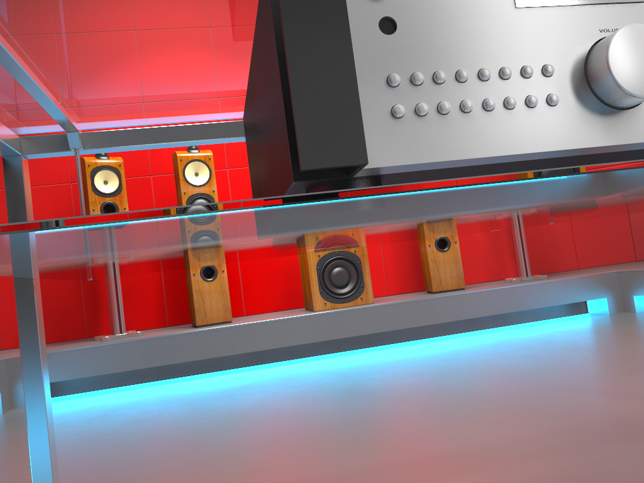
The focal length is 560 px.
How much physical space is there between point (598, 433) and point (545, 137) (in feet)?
3.89

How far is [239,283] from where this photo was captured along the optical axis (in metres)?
3.73

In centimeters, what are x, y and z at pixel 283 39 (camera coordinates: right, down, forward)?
(-2, -12, 34)

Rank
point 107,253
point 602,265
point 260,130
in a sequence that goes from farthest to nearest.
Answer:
point 602,265 > point 260,130 > point 107,253

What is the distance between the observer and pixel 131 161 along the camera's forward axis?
145 inches

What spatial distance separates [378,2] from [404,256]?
3.67 meters

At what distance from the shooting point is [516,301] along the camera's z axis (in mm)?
3221

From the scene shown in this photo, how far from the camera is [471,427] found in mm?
1458

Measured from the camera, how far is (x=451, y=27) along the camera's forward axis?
1.11 feet

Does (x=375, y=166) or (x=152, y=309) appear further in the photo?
(x=152, y=309)

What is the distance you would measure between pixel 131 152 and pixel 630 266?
3.33m

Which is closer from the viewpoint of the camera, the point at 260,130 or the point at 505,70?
the point at 505,70

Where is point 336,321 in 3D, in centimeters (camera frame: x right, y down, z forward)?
(8, 43, 302)

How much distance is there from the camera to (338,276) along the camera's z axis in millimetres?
3222

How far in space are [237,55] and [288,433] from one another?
4.22 feet

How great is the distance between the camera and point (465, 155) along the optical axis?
0.33 metres

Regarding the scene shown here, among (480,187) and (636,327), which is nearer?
(480,187)

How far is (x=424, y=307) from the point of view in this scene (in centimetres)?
312

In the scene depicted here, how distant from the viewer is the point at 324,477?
1.24m

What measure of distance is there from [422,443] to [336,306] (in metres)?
1.84

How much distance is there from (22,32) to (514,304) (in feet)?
10.2

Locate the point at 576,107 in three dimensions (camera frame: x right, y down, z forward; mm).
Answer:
(159, -83, 348)

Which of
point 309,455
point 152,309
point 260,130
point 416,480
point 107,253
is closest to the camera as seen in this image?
point 107,253
